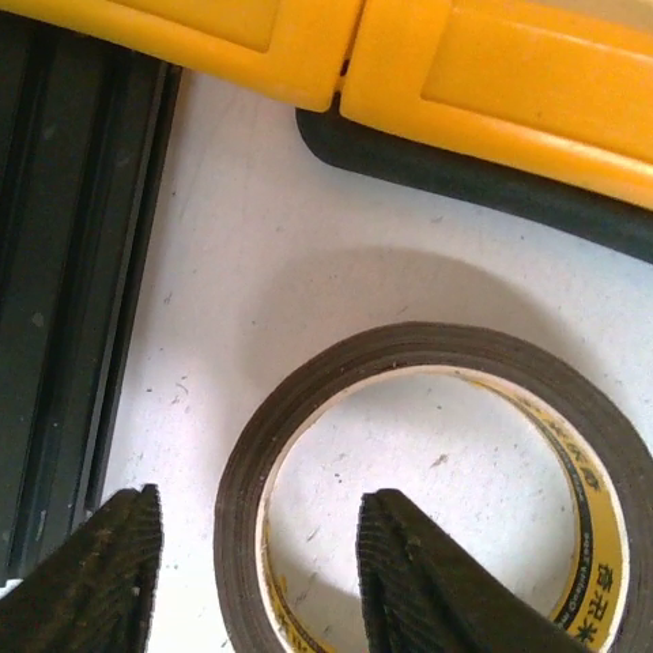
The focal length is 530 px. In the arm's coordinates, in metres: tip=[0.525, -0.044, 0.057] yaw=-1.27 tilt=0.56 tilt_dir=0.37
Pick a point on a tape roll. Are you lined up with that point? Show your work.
Tape roll: at (616, 606)
Going straight down, the gripper lands at: (271, 494)
Offset right in the image ≈ 0.073 m
Offset up in the image ≈ -0.024 m
Image right, in the arm's axes = (cos(yaw), sin(yaw)) = (cos(-1.27), sin(-1.27)) = (0.296, -0.955)
Image up, in the arm's axes = (-sin(yaw), cos(yaw)) = (0.955, 0.296)
Move = offset right * image right + offset up * image up = 0.073 * (0.296, -0.955) + (-0.024) * (0.955, 0.296) = (-0.001, -0.077) m
Goal = tip + move = (0.525, -0.044) + (-0.001, -0.077) = (0.524, -0.121) m
Distance to move = sqrt((-0.001)^2 + (-0.077)^2) = 0.077 m
Lined up (within 0.02 m)? 0.077 >= 0.02, so no
